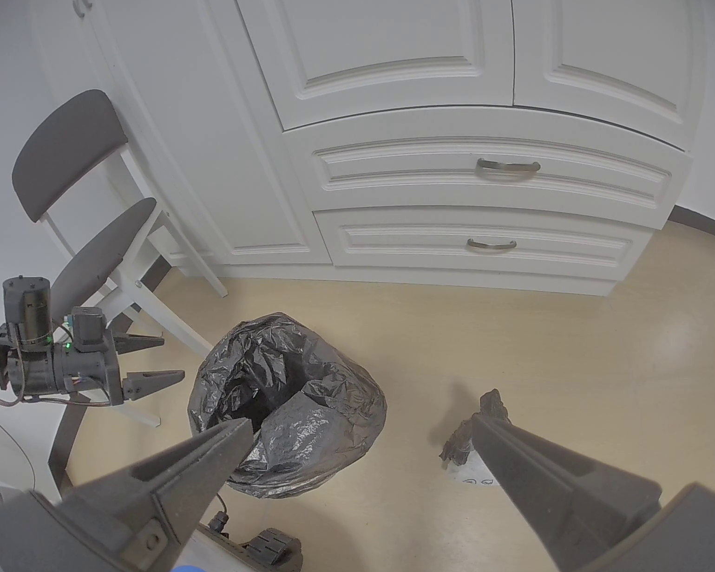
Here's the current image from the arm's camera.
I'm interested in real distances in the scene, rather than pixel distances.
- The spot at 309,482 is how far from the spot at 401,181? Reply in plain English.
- The real-world distance between the spot at 401,181 and the spot at 309,482 is approximately 49.6 centimeters.
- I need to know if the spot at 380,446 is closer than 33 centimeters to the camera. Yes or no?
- no
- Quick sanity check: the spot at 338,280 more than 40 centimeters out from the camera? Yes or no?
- yes
